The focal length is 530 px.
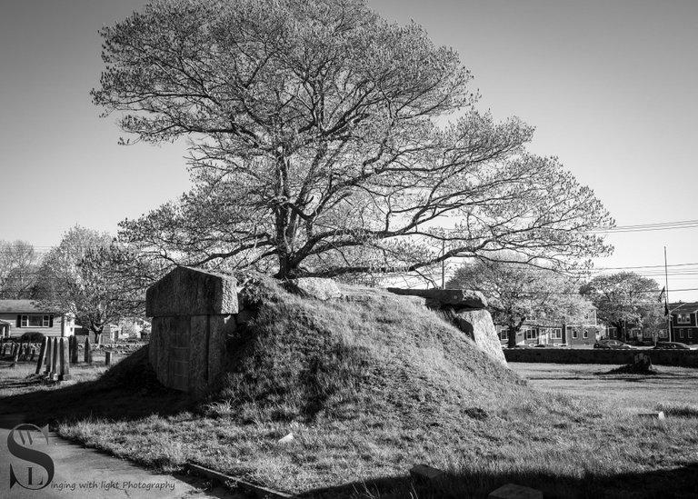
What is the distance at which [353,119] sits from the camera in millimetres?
17031

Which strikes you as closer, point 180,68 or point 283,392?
point 283,392

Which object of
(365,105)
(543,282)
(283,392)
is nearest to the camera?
(283,392)

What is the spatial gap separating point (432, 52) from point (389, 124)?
2.62m

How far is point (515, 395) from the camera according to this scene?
9.44 metres

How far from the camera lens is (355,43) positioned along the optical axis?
1530 cm

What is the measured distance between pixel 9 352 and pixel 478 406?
120 feet

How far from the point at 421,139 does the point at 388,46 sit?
283cm

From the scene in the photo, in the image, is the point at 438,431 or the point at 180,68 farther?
the point at 180,68

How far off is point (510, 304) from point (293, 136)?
126 feet

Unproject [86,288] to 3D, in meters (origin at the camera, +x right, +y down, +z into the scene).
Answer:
(-18.47, 2.75, 37.38)

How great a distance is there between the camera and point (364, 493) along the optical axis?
503 cm

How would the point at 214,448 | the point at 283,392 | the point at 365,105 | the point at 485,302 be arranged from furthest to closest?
the point at 365,105 > the point at 485,302 > the point at 283,392 > the point at 214,448

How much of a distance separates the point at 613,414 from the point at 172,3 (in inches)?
593

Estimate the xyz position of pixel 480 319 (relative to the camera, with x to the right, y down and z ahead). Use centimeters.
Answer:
(326, 174, 1319)

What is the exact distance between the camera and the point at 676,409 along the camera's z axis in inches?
372

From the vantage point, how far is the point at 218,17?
1513cm

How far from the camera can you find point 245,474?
19.2ft

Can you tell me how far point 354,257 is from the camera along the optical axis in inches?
678

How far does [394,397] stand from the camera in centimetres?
818

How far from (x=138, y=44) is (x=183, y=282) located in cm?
824

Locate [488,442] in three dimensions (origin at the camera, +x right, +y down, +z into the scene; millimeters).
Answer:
(1804, 2491, 6859)

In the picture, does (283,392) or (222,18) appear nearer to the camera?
(283,392)
